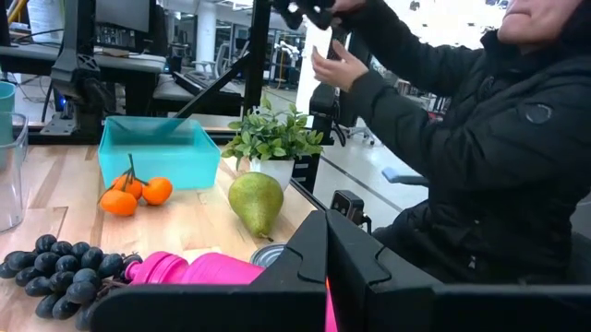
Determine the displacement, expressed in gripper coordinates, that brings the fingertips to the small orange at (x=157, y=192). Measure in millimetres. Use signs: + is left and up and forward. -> [217, -126, 301]
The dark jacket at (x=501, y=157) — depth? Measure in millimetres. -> 436
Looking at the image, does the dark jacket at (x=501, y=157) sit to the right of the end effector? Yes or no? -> yes
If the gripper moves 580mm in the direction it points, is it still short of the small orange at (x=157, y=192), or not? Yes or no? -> no
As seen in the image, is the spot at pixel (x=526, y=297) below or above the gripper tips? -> below
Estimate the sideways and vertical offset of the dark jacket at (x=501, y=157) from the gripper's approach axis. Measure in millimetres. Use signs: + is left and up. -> [-289, -78]
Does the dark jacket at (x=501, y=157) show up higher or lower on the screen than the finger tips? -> higher
